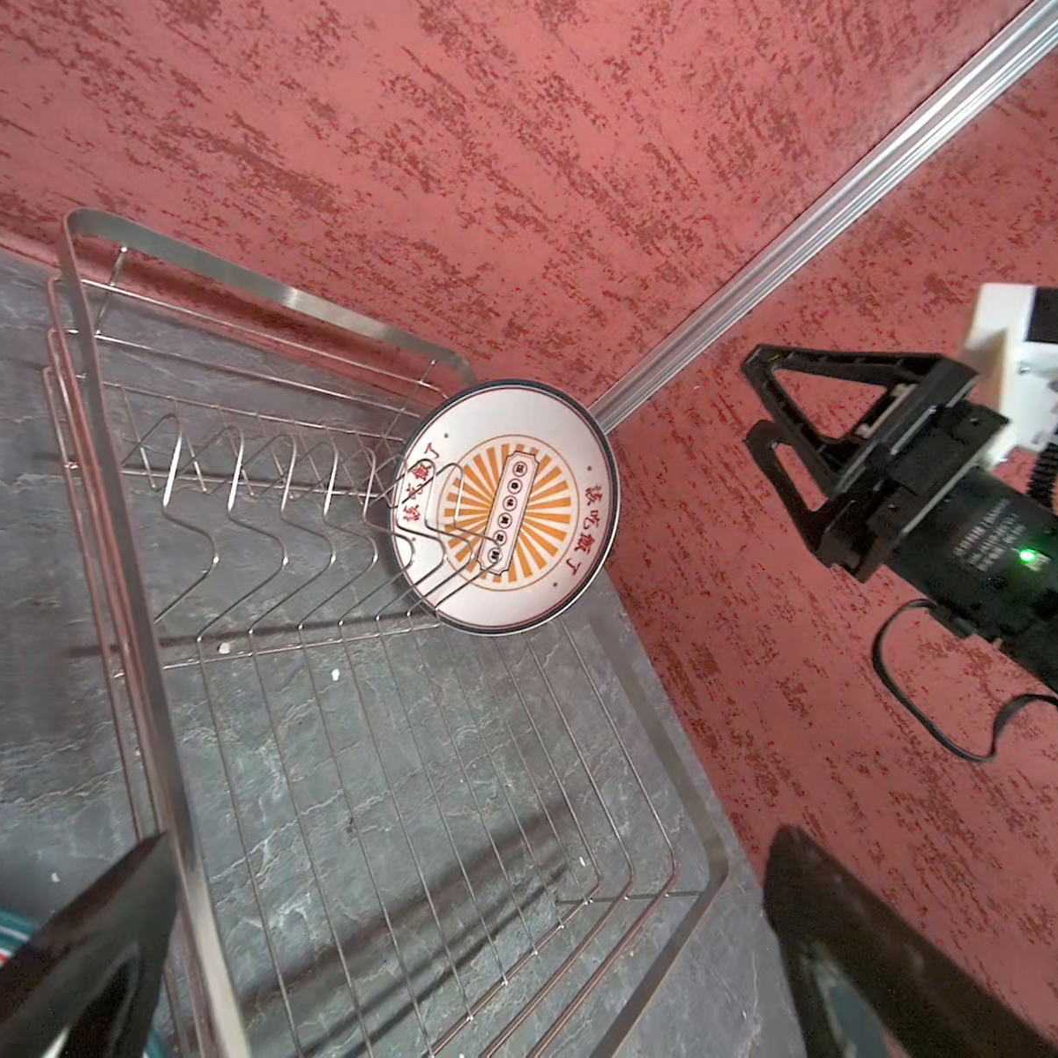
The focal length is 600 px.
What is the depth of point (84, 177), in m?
0.387
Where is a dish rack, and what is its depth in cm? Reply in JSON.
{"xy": [421, 799], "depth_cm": 37.7}
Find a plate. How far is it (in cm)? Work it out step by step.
Location: (504, 494)
Edge pixels: (504, 381), (504, 633)
Size in the image = 633 - 381 = 252 px
Real size: about 17.7 cm
Distance from the camera = focal length * real size / size in the image = 600 * 17.7 / 252 = 42.1 cm
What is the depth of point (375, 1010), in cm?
29.0
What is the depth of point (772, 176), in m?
0.619
